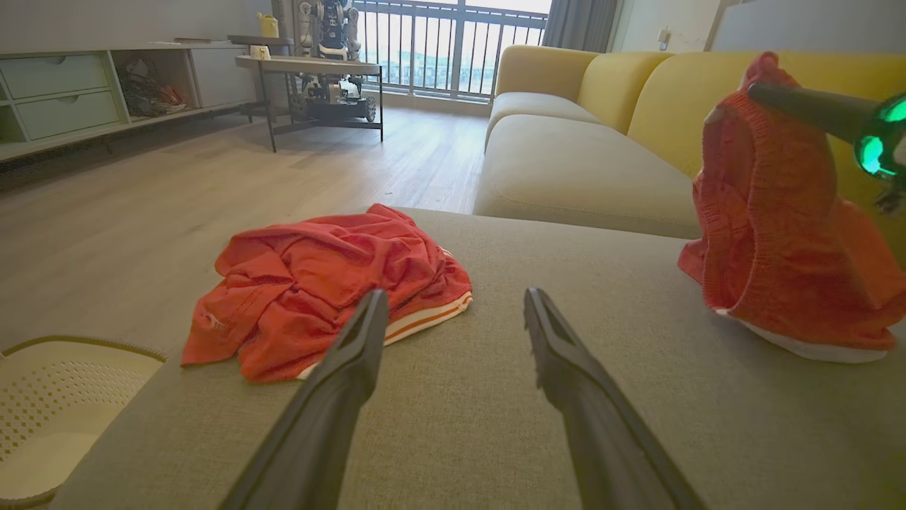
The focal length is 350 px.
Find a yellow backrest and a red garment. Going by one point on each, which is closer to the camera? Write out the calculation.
Yellow backrest: at (618, 71), depth ≈ 163.2 cm
Red garment: at (300, 270), depth ≈ 28.9 cm
Comparison: 28.9 < 163.2
Closer: red garment
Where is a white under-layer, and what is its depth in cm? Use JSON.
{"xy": [812, 351], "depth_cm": 27.7}
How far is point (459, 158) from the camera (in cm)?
199.1
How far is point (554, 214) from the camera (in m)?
0.703
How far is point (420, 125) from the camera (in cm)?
260.9
